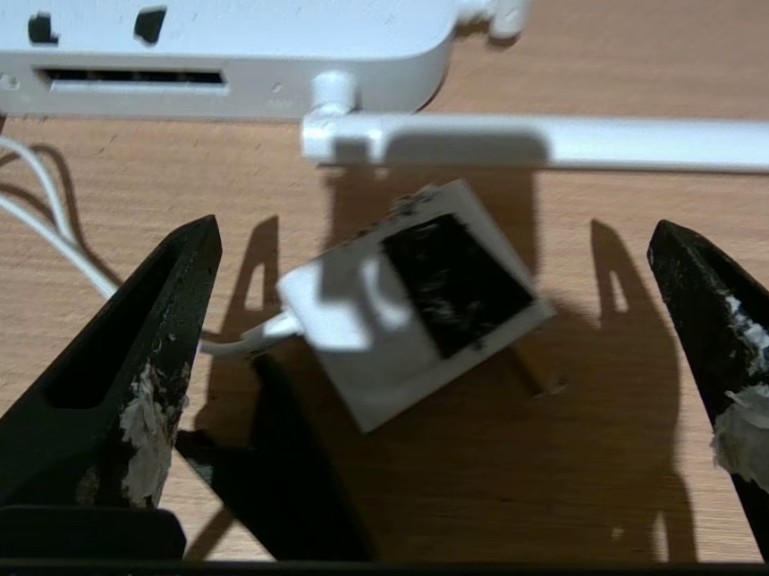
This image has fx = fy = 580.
With columns numbered from the right edge, is the column shift that would bring the flat white rectangular router to the centre negative or positive?
Answer:
negative
Would someone who claims the flat white rectangular router lies right of the image centre be mistaken?
Answer:
yes
